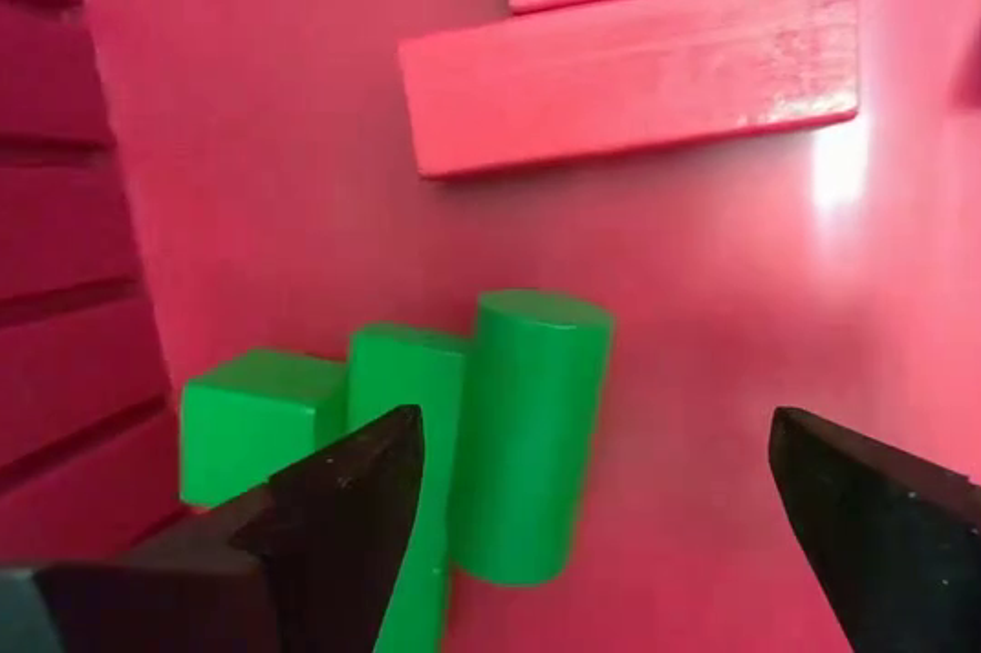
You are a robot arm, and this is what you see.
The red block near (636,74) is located 2.9 inches from the end effector's fingertips.
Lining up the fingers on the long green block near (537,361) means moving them 0.5 inches to the left and 0.4 inches up.
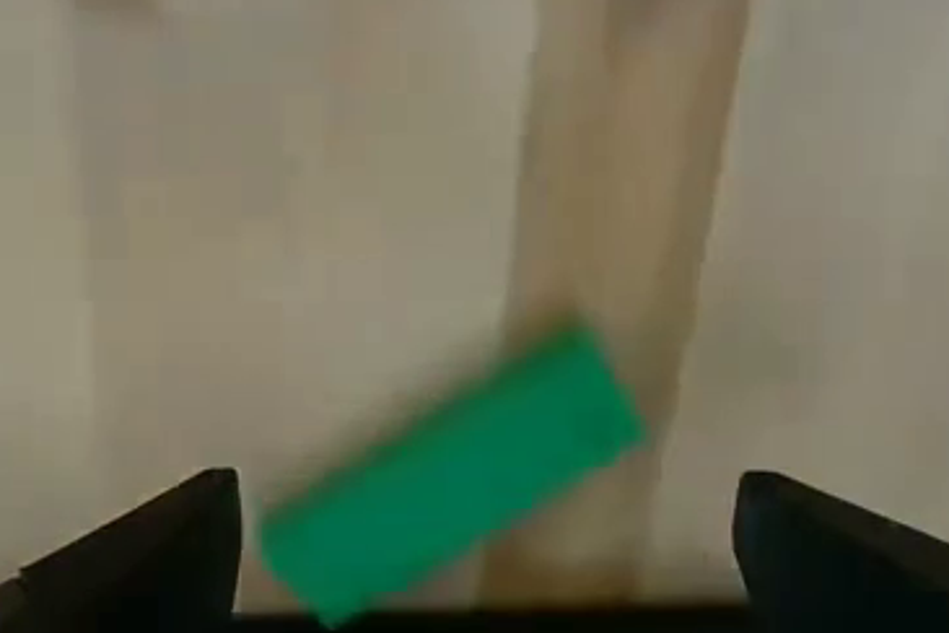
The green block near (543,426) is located 3.4 inches from the end effector's fingertips.
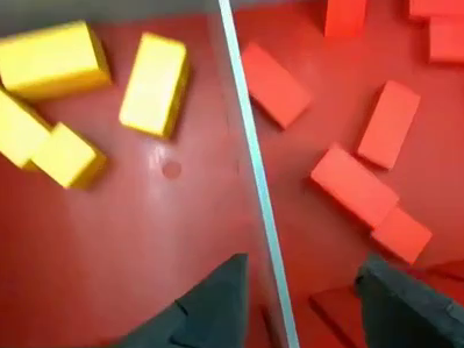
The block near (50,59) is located 9.1 inches from the end effector's fingertips.
